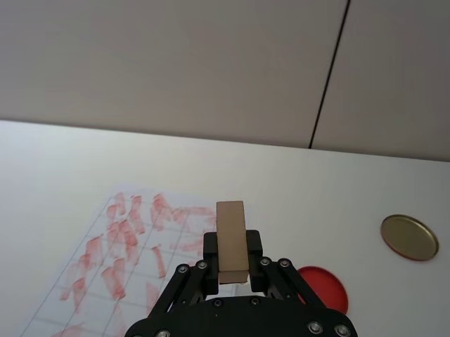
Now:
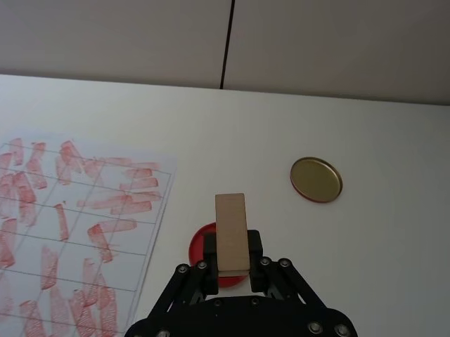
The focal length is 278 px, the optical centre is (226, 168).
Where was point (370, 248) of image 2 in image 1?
out of view
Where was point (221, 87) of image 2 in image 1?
[310, 147]
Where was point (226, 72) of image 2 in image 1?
[316, 134]
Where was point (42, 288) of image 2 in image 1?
hidden
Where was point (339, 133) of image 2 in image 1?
[429, 195]
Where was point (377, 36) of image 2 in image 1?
out of view
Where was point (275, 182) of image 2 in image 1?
[364, 236]
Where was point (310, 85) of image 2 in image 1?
[396, 148]
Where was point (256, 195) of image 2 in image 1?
[346, 246]
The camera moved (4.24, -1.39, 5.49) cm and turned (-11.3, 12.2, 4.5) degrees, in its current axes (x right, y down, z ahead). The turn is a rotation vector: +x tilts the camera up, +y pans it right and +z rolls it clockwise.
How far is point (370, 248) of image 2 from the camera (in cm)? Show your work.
Match in image 1: out of view, so can't triangulate
Depth ≈ 30.7 cm
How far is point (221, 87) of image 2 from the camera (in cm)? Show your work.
Match in image 1: (310, 147)
Lens distortion: small
Without the rotation = (310, 147) rotated by (11.3, -12.2, -4.5) degrees = (246, 88)
Parallax in x = 246 − 221 = 25 px
Pixels from centre = 246 − 226 = 20 px
Depth = (focal length × move right − pixels from centre × move ahead) / parallax = (278 × 4.24 − 20 × 5.49) / 25 = (1178.72 − 109.8) / 25 = 1068.92 / 25 = 42.8 cm
